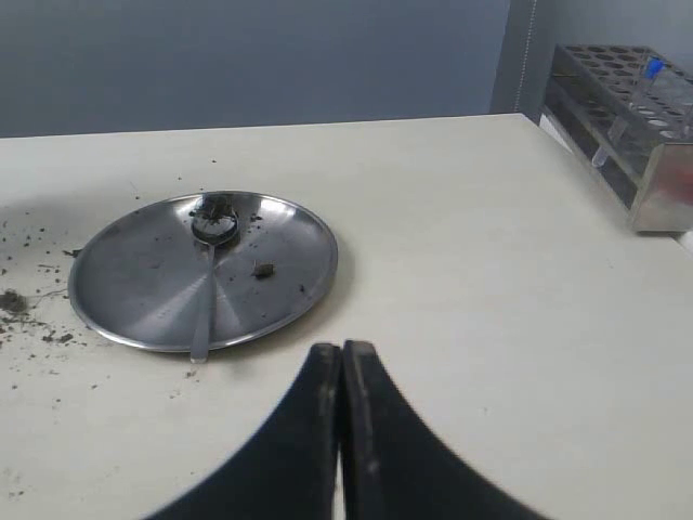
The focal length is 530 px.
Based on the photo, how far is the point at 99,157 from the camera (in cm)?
60.7

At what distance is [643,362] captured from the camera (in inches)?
14.30

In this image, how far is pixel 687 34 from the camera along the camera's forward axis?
2.016ft

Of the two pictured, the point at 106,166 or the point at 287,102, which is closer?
the point at 106,166

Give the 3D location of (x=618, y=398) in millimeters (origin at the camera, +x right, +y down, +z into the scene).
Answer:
(172, 100, 339)

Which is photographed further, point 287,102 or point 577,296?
point 287,102

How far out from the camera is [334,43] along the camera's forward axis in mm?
877

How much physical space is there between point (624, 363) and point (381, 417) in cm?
33.7

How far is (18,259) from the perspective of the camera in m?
0.450

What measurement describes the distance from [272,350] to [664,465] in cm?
24.4

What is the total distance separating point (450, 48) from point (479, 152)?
37.4 centimetres

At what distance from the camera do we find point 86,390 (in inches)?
13.36

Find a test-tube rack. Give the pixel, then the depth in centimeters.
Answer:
[628, 119], 48.9 centimeters

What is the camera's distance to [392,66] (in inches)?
36.22

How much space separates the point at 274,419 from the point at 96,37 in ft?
2.835

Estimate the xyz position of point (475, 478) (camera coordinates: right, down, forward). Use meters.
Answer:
(0.017, 0.030, 0.068)

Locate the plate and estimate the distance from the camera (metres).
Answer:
[141, 291], 0.408 metres

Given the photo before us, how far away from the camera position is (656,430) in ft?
1.049

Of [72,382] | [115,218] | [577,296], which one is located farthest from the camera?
[115,218]
